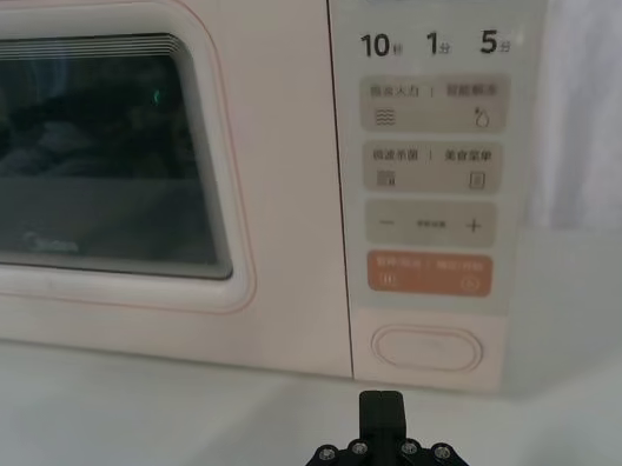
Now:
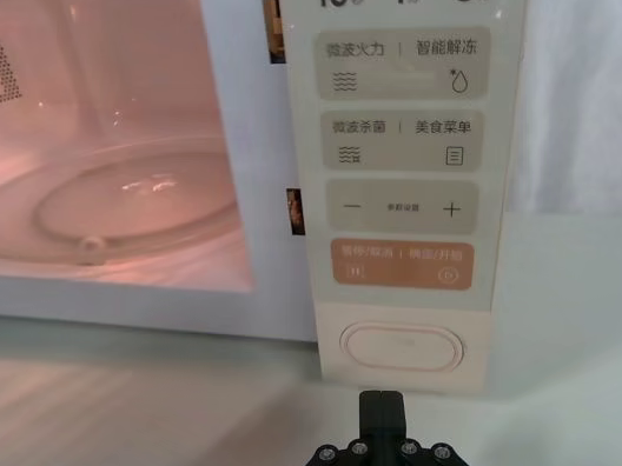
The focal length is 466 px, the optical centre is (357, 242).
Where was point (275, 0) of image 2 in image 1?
[329, 50]
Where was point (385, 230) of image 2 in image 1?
[415, 243]
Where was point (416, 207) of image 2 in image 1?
[442, 224]
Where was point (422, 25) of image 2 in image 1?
[451, 72]
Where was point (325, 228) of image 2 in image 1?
[363, 242]
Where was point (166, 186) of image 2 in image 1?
hidden
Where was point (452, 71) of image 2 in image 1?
[476, 109]
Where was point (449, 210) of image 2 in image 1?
[471, 226]
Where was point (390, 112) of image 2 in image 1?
[423, 142]
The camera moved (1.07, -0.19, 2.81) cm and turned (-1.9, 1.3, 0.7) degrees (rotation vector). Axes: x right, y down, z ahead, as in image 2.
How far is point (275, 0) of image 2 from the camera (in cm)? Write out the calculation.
Same point in image 1: (329, 50)
Lens distortion: small
Corrected for the turn = (329, 50) rotated by (1.9, -1.3, -0.7) degrees = (315, 32)
Shift in x = 315 − 275 = 40 px
Pixels from centre = 315 − 357 = -42 px
Depth = (focal length × move right − pixels from centre × move ahead) / shift = (466 × 1.07 − (-42) × 2.81) / 40 = (498.62 − (-118.02)) / 40 = 616.64 / 40 = 15.4 cm
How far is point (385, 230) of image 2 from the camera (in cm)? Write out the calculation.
Same point in image 1: (415, 243)
Lens distortion: small
Corrected for the turn = (415, 243) rotated by (1.9, -1.3, -0.7) degrees = (404, 227)
Shift in x = 404 − 385 = 19 px
Pixels from centre = 404 − 357 = 47 px
Depth = (focal length × move right − pixels from centre × move ahead) / shift = (466 × 1.07 − 47 × 2.81) / 19 = (498.62 − 132.07) / 19 = 366.55 / 19 = 19.3 cm
